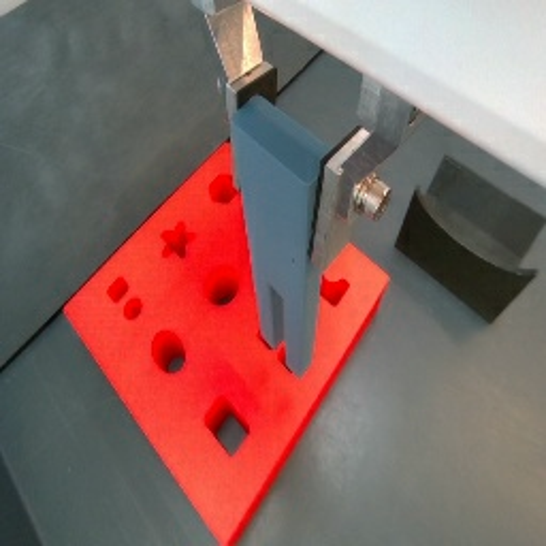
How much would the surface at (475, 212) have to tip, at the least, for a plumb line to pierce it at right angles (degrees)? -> 53
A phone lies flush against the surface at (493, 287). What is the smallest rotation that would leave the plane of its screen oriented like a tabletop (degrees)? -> 90
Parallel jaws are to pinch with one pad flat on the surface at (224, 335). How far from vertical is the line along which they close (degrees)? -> 0
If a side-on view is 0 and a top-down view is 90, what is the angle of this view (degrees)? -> 59
